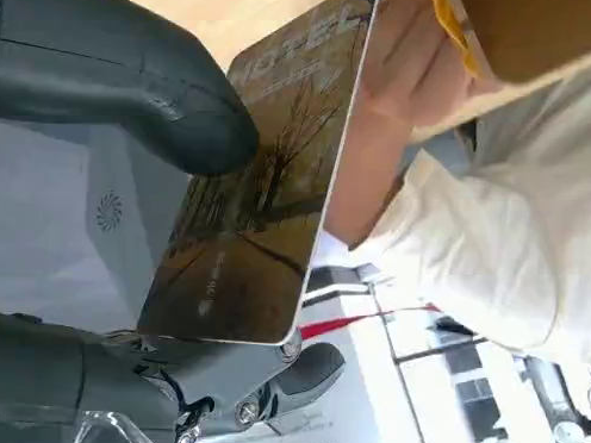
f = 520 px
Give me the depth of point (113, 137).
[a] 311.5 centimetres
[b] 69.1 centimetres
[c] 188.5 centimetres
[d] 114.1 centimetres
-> [d]
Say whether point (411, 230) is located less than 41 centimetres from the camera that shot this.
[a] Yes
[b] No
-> [b]
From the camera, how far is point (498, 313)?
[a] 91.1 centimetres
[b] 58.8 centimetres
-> [b]
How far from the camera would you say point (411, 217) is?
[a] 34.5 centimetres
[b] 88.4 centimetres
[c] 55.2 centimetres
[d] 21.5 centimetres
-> [c]
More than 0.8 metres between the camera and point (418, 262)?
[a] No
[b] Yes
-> [a]
